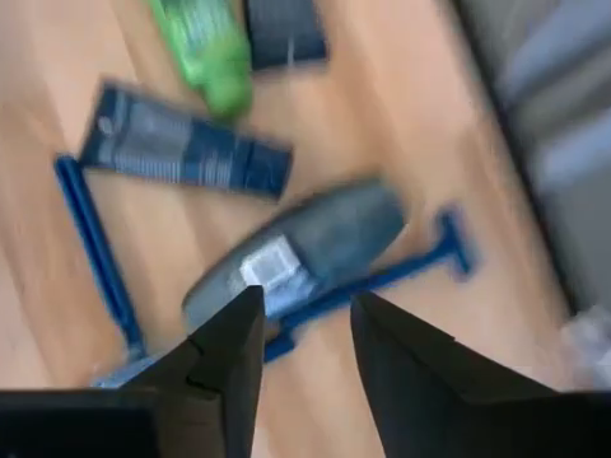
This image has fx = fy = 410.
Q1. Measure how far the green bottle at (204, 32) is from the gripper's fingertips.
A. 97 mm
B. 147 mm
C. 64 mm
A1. B

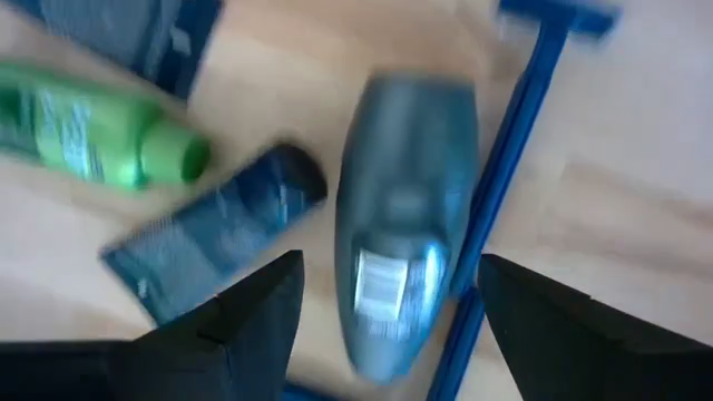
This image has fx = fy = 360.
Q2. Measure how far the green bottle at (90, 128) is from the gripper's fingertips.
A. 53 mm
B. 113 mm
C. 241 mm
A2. B

